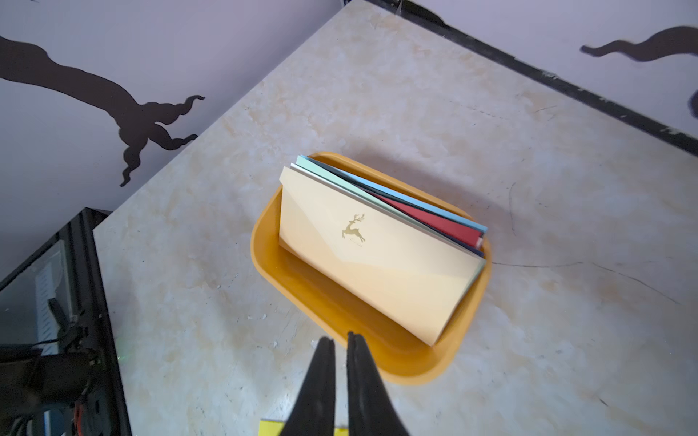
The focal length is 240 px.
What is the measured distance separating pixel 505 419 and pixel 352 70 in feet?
1.601

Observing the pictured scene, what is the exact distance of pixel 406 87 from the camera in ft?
1.299

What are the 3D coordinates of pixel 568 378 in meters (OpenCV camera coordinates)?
(0.212, 0.147, 0.227)

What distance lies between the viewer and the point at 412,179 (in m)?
0.338

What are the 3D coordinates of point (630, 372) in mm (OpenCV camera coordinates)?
(258, 136, 218)

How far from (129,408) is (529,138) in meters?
0.630

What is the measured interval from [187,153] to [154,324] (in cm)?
29.5

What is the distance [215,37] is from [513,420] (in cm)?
68.2

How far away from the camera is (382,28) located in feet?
1.508

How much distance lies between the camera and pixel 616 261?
0.247 metres

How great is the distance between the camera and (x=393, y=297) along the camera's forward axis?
0.253m

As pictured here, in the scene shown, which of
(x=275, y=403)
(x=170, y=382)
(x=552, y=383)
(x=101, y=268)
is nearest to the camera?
(x=552, y=383)

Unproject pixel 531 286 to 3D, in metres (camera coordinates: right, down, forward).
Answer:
(0.203, 0.077, 0.259)

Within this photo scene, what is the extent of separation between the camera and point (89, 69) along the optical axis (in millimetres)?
396

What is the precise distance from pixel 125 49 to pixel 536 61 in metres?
0.653

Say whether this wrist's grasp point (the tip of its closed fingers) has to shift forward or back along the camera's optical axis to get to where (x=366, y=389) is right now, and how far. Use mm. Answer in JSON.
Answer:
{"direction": "back", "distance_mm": 29}

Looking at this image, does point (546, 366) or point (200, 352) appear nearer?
point (546, 366)

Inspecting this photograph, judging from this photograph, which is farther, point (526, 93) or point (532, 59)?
point (532, 59)

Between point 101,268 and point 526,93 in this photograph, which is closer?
point 526,93

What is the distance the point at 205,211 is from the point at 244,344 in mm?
219

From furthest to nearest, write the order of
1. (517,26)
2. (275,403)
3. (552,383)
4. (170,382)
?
(517,26)
(170,382)
(275,403)
(552,383)

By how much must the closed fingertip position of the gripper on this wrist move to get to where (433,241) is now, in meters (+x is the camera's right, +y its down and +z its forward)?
(0.083, -0.024, 0.125)

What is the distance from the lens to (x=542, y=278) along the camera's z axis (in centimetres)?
25.9

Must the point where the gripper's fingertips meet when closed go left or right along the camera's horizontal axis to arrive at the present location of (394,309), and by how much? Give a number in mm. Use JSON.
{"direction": "right", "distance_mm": 56}

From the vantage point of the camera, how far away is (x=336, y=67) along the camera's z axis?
45.7 centimetres

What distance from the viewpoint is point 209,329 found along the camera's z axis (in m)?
0.343

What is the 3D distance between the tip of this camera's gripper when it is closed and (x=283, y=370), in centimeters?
25.1
